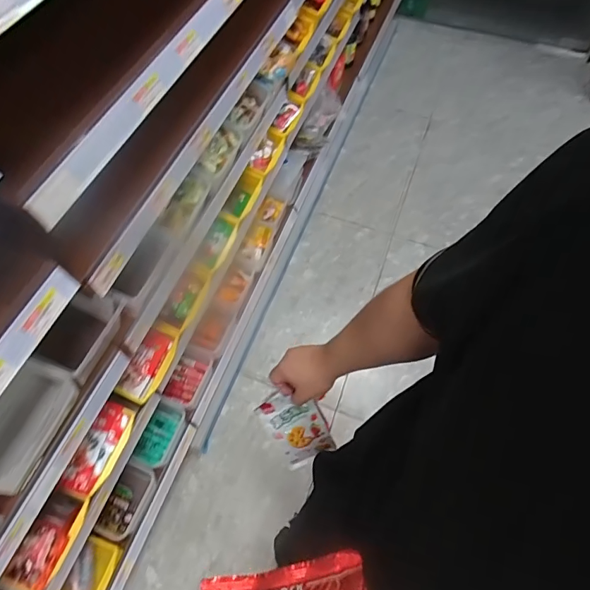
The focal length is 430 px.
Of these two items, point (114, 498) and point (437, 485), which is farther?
point (114, 498)

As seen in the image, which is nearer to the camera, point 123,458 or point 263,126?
point 123,458

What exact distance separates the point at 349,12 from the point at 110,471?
180.3 centimetres

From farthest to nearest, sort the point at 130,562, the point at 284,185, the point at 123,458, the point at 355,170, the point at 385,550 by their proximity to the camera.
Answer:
the point at 355,170, the point at 284,185, the point at 130,562, the point at 123,458, the point at 385,550

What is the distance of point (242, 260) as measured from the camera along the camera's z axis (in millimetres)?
1425

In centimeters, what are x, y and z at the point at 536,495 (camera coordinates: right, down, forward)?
(22.6, 19.0, 42.3)

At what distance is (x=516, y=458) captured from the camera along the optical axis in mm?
440

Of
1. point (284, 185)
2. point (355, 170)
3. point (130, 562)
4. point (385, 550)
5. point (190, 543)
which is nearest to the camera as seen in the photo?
point (385, 550)

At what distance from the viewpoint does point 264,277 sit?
4.985 feet

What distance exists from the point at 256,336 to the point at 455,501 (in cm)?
111.8

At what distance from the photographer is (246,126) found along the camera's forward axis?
1.015 metres

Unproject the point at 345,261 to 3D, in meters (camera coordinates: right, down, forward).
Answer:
(0.195, -0.135, 1.765)

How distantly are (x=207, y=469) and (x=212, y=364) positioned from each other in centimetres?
33.3

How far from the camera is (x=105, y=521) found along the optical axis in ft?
3.485

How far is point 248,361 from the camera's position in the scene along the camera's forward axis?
147.3 centimetres

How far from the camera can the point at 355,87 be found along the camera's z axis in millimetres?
2079

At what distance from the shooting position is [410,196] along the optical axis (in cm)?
196.0

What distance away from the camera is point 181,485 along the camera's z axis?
50.30 inches

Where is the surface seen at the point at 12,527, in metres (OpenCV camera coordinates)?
(-0.439, 0.360, 0.629)

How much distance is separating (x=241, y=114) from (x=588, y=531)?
98.8 centimetres

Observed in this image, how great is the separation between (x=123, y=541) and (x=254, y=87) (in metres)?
1.184

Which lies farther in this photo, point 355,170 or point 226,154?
point 355,170

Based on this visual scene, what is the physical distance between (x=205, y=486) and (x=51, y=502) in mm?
597
